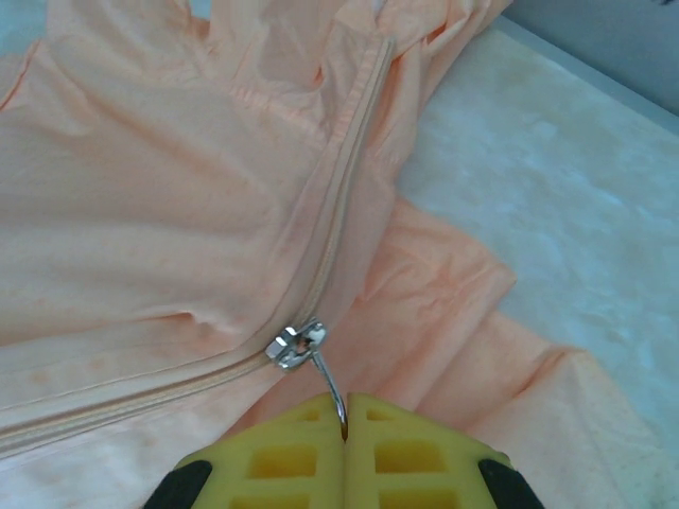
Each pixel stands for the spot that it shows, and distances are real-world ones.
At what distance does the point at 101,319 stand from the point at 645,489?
10.45 inches

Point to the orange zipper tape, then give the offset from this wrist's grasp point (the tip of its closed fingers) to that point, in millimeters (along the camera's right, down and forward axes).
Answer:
(350, 170), offset (5, -82, 126)

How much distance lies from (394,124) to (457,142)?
5.0 centimetres

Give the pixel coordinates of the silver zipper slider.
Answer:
[295, 345]

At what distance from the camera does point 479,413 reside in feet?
0.690

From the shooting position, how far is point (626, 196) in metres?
0.253

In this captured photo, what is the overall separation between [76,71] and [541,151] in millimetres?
298

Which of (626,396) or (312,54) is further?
(312,54)

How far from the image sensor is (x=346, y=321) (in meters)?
0.220

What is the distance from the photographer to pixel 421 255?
234 mm

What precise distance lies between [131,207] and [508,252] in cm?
21.2

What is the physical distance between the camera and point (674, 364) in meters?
0.219

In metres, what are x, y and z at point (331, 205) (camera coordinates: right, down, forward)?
(-0.004, -0.027, 0.210)

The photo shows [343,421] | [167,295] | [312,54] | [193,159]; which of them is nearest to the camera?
[343,421]

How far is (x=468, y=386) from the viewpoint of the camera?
21.3 cm

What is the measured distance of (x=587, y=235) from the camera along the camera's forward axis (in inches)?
9.59

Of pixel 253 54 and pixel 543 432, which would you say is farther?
pixel 253 54

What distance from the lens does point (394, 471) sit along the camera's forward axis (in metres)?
0.072

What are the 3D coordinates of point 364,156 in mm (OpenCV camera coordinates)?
(14, -57, 231)
